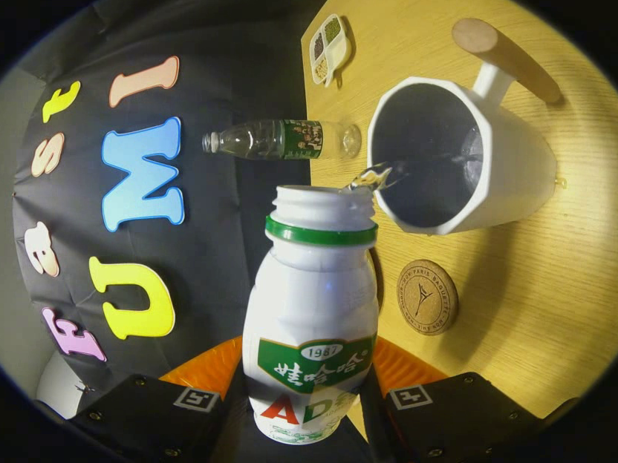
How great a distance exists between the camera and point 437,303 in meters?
0.21

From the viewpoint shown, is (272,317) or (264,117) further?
(264,117)

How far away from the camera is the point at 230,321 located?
66.6 cm

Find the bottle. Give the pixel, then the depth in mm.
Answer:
[310, 307], 76 mm

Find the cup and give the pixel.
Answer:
(457, 156)

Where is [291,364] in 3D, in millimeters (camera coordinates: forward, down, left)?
(76, 57, 6)

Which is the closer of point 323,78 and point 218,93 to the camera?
point 323,78

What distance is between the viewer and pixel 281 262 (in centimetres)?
8.2

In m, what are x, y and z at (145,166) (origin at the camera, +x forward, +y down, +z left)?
(0.558, -0.219, 0.483)

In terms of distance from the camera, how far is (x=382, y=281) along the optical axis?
315 mm

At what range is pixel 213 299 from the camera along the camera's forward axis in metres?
0.65

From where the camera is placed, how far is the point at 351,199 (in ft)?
0.25

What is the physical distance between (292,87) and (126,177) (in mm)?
621

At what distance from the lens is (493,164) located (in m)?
0.06

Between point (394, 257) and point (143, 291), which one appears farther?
point (143, 291)

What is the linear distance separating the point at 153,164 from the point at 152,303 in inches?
18.90

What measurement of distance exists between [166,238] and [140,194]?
17.3 centimetres

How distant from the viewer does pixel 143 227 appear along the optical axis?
57.3cm

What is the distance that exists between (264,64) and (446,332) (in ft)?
3.08

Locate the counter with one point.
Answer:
(568,271)
